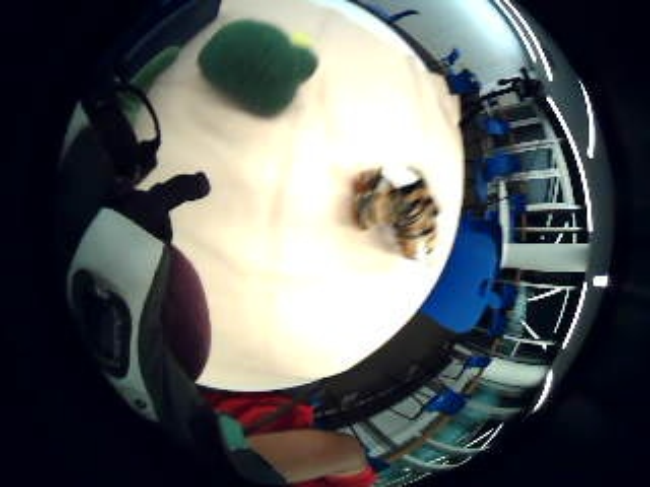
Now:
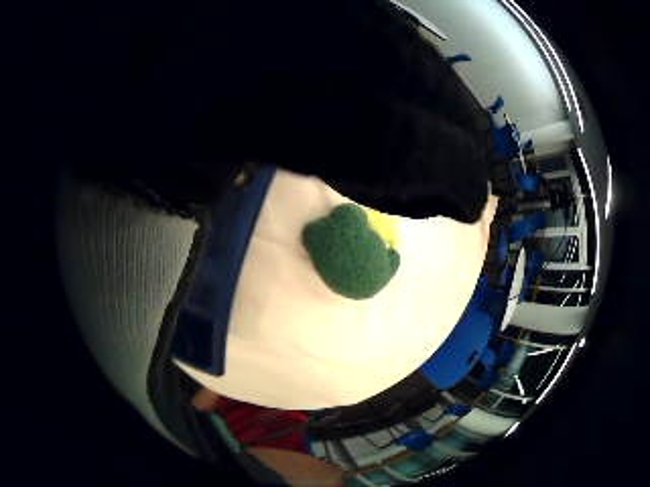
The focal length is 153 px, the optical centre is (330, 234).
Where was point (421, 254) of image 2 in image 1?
[376, 114]
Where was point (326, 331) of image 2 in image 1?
[245, 194]
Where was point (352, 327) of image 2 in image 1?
[293, 191]
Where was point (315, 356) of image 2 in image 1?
[237, 248]
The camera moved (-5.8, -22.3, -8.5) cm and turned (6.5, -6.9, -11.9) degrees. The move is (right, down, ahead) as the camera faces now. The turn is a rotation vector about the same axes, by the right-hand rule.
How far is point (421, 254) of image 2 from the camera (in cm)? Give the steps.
In image 1: (376, 114)
Lens distortion: too large to triangulate
Estimated depth ≈ 32.8 cm
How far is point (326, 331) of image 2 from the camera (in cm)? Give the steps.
In image 1: (245, 194)
Lens distortion: too large to triangulate
Estimated depth ≈ 25.3 cm
